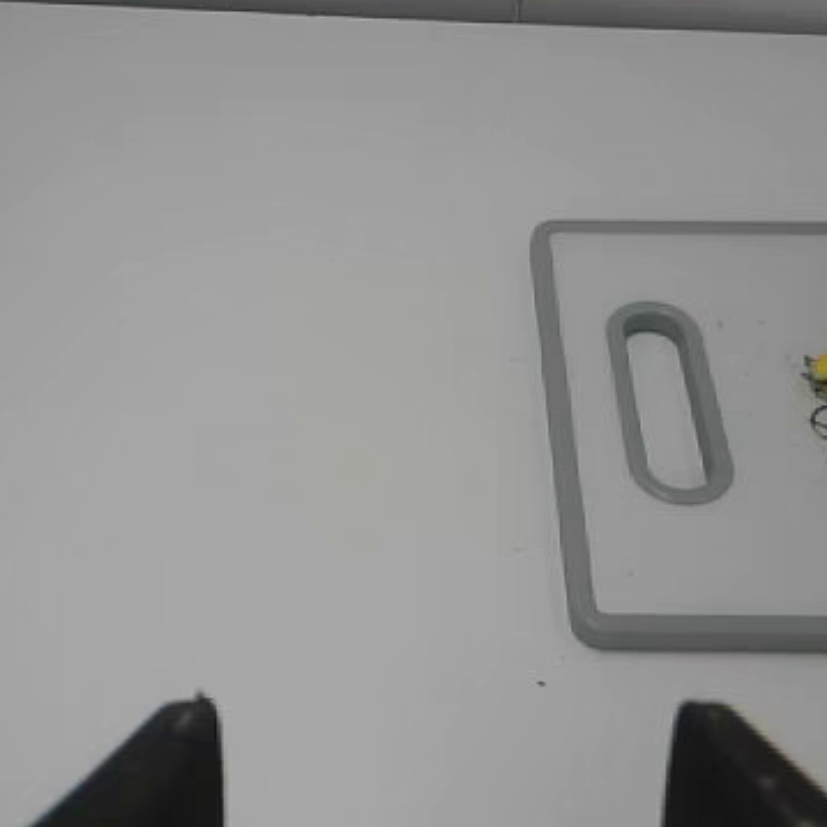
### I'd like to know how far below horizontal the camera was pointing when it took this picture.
47 degrees

